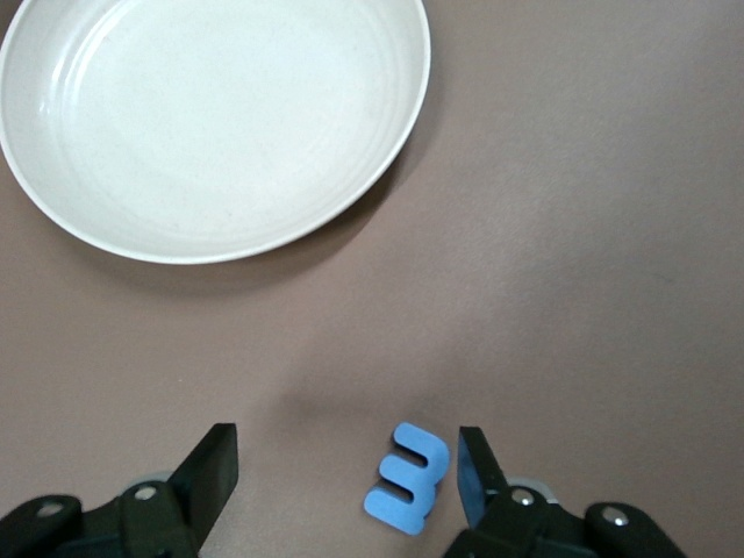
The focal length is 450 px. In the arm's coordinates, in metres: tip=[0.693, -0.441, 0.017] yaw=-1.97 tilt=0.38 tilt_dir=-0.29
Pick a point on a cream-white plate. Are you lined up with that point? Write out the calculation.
Cream-white plate: pixel (177, 130)
Going straight down, the gripper lands at: (352, 450)
Offset right in the image ≈ -0.086 m
Offset up in the image ≈ 0.150 m
Image right, in the arm's axes = (cos(yaw), sin(yaw)) = (cos(-1.97), sin(-1.97)) = (-0.389, -0.921)
Image up, in the arm's axes = (-sin(yaw), cos(yaw)) = (0.921, -0.389)
Move = offset right × image right + offset up × image up = -0.086 × (-0.389, -0.921) + 0.150 × (0.921, -0.389) = (0.172, 0.021) m
Target = tip + move = (0.693, -0.441) + (0.172, 0.021) = (0.865, -0.420) m
Distance to move = √(0.172² + 0.021²) = 0.173 m
Lined up (within 0.02 m)? 0.173 ≥ 0.02, so no
